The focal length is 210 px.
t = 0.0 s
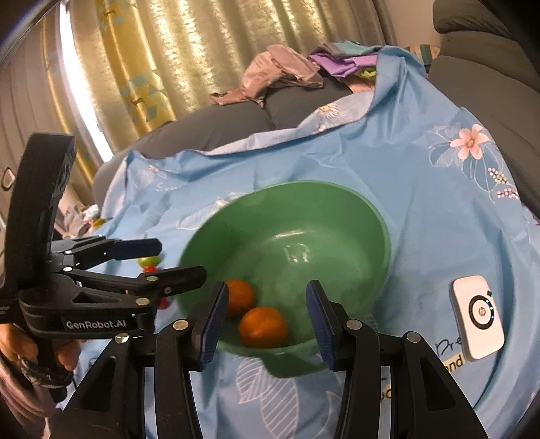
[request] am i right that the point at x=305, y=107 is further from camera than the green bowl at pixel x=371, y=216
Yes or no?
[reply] yes
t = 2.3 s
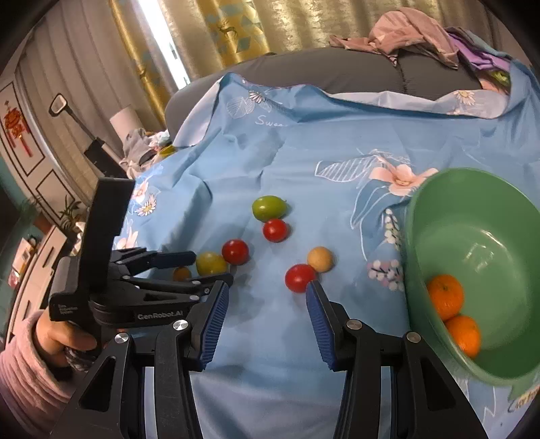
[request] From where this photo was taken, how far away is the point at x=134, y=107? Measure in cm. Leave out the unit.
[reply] 90
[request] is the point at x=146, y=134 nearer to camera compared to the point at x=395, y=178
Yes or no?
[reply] no
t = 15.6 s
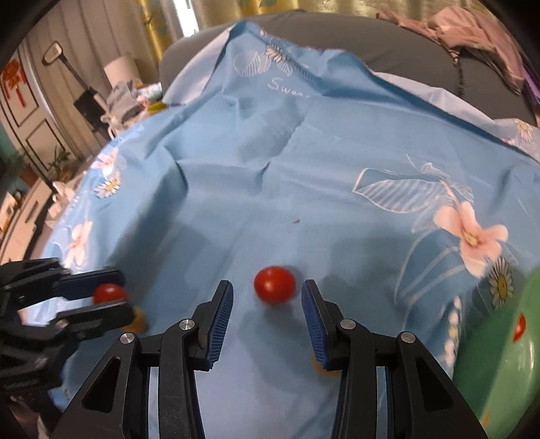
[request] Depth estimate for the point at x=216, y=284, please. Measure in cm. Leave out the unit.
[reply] 16
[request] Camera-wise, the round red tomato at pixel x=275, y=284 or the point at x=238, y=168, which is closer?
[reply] round red tomato at pixel x=275, y=284
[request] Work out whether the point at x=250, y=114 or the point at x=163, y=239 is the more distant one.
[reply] point at x=250, y=114
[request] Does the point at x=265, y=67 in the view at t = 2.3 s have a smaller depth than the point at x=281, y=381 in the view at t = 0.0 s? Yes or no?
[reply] no
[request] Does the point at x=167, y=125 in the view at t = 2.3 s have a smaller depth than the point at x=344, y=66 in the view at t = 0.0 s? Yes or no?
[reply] no
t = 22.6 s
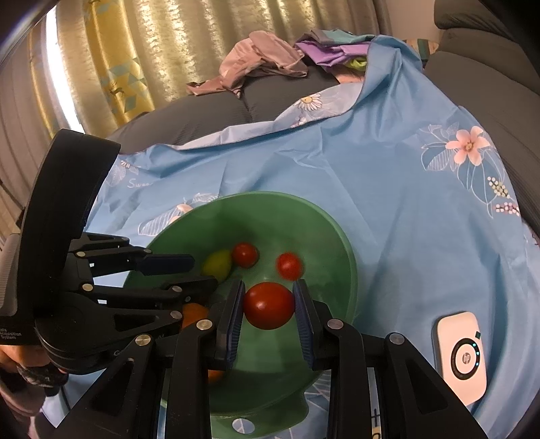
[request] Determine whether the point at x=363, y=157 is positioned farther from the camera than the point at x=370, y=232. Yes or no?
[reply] yes
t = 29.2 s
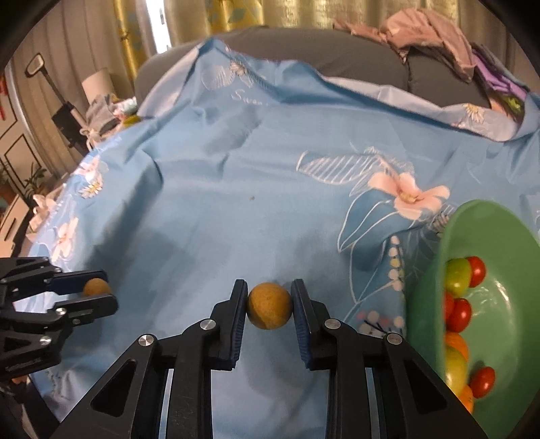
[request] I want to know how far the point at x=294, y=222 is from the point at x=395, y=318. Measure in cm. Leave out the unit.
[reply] 12
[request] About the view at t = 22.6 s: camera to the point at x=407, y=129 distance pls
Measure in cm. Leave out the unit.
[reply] 37
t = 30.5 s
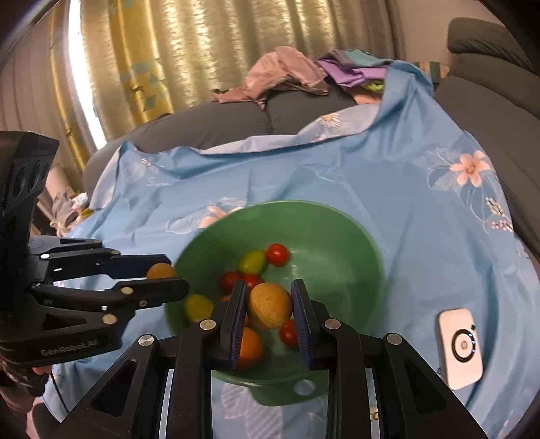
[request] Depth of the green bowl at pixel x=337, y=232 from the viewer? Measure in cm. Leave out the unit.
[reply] 22
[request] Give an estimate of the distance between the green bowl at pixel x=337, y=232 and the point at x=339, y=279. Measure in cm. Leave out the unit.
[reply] 5
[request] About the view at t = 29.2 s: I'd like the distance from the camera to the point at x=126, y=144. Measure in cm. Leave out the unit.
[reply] 33
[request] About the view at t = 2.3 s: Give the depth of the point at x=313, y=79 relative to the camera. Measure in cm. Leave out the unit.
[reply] 42
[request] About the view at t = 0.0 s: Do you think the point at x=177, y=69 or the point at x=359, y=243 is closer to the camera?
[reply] point at x=359, y=243
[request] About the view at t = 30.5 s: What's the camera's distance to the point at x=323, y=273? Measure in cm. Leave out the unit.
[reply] 24
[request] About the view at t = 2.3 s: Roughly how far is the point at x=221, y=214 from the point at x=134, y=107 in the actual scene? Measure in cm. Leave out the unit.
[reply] 120
